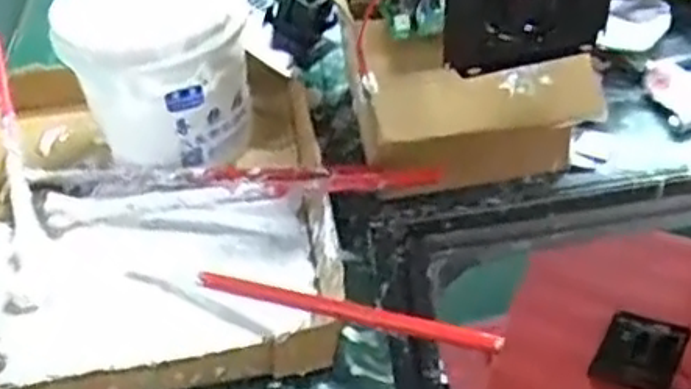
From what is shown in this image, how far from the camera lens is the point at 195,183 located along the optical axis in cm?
62.4

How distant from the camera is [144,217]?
24.58 inches

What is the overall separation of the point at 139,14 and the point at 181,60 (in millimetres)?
41

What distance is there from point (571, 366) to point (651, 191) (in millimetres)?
481

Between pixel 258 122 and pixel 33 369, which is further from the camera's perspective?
pixel 258 122

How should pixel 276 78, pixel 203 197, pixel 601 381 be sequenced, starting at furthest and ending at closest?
1. pixel 601 381
2. pixel 276 78
3. pixel 203 197

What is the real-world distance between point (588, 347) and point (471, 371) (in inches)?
6.08

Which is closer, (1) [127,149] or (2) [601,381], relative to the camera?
(1) [127,149]

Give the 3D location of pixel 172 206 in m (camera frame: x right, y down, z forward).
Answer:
(-0.116, 0.008, 0.608)

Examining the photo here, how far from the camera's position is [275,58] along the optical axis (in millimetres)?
716

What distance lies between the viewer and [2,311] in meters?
0.570

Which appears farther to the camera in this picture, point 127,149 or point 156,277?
point 127,149

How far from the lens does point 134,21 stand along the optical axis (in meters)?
0.583

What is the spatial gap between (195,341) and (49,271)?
11.2 cm

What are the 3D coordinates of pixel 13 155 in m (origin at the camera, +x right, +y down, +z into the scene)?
(-0.240, -0.028, 0.668)

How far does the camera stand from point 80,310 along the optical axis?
1.853ft

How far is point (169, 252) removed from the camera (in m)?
0.588

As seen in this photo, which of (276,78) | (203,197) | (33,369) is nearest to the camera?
(33,369)

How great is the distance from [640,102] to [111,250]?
392 mm

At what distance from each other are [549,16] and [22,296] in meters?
0.366

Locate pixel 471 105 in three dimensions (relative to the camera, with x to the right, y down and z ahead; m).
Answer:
(0.073, -0.051, 0.503)

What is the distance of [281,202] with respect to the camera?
1.943 feet

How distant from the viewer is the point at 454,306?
110.1 cm
